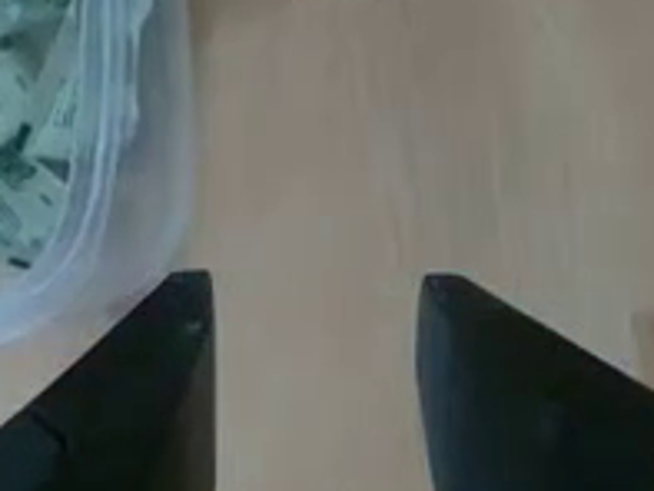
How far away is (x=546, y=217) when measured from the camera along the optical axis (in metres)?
0.201

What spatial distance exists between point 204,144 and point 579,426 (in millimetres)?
170

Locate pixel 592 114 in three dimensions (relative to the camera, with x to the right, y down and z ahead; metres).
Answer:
(0.048, -0.024, 0.200)

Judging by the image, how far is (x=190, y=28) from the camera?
0.242 m

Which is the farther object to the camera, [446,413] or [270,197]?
[270,197]

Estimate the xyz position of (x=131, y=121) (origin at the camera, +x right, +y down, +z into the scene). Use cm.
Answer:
(-4.4, -2.8, 23.8)

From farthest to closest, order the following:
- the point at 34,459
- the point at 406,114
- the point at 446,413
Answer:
the point at 406,114, the point at 446,413, the point at 34,459

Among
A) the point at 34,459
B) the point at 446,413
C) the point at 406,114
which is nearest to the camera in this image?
the point at 34,459

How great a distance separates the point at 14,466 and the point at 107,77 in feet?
0.563

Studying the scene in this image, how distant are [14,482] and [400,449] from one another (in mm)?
149

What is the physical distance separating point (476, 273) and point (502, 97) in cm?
3.4

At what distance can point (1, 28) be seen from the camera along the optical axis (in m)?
0.248

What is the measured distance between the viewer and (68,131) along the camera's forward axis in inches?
9.49

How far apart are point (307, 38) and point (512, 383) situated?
156 mm

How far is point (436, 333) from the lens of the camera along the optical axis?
0.329 feet

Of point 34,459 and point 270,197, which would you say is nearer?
point 34,459

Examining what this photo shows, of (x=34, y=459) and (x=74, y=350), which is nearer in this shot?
(x=34, y=459)

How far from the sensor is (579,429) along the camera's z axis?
0.075 m

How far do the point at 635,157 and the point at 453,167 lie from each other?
0.111ft

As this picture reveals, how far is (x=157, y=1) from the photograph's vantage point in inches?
9.71

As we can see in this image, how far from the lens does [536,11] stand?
207 mm

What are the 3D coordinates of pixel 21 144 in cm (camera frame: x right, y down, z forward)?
(-7.2, -2.4, 24.6)

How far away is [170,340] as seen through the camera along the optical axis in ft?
0.289
